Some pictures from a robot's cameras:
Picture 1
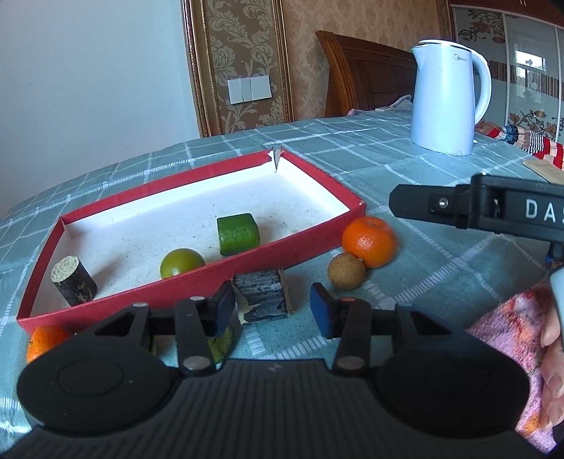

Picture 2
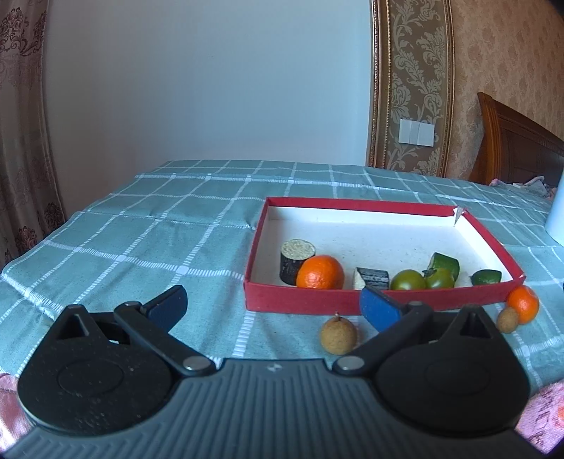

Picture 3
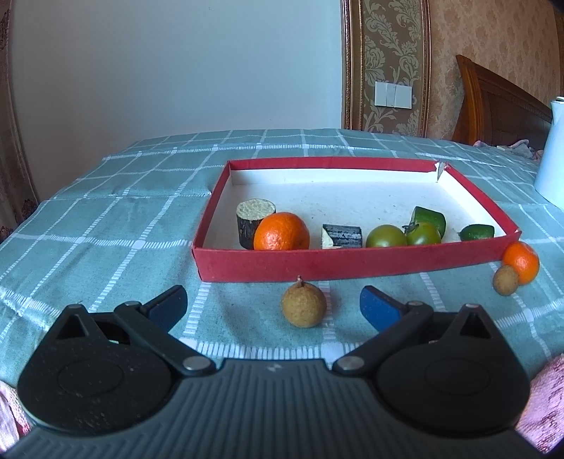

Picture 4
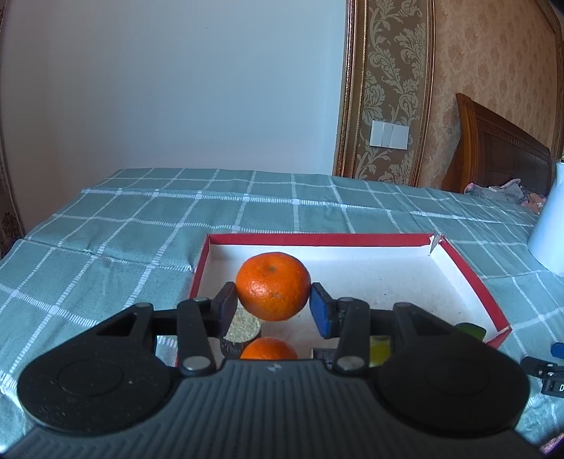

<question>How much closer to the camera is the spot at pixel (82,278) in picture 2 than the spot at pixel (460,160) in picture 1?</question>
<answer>145 millimetres.</answer>
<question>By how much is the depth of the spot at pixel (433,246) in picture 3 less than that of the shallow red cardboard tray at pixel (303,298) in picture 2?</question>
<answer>29 millimetres.</answer>
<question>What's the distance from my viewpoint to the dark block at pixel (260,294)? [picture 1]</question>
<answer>141 millimetres.</answer>
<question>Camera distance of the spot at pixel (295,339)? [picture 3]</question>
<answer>148 millimetres.</answer>
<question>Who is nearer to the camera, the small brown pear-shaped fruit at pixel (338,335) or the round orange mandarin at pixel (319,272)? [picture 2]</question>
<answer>The small brown pear-shaped fruit.</answer>
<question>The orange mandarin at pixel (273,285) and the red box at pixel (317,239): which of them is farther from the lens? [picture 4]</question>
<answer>The red box.</answer>
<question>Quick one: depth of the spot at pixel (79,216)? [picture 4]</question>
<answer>373 millimetres.</answer>
